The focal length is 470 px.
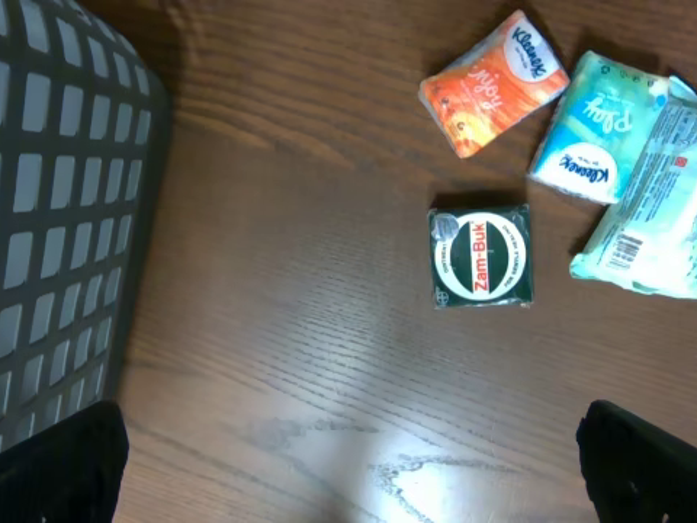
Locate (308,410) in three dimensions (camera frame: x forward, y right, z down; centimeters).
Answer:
(35.7, -3.0, 11.3)

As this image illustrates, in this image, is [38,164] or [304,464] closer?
[38,164]

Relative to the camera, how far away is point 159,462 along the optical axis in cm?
38.7

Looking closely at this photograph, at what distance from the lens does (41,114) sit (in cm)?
20.3

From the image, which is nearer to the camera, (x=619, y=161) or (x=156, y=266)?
(x=619, y=161)

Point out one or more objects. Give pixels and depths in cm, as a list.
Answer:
- teal tissue pack [600, 130]: 26.7 cm
- green Zam-Buk tin [481, 257]: 29.5 cm
- orange Kleenex pack [492, 84]: 26.9 cm
- white-green wipes pack [678, 196]: 25.9 cm

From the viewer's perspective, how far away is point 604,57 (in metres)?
0.289

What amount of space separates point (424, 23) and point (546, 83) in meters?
0.089

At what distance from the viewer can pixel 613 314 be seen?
31.0 cm

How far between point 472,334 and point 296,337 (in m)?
0.127

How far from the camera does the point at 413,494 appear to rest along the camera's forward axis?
353 mm

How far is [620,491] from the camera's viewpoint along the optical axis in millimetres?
82

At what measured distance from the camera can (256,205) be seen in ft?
1.118

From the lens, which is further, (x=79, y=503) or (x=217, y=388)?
(x=217, y=388)

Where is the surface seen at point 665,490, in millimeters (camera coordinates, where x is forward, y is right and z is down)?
(70, 48, 34)

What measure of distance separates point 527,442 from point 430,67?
0.873 feet

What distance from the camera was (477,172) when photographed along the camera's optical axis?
0.312 meters

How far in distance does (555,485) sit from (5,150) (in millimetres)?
381
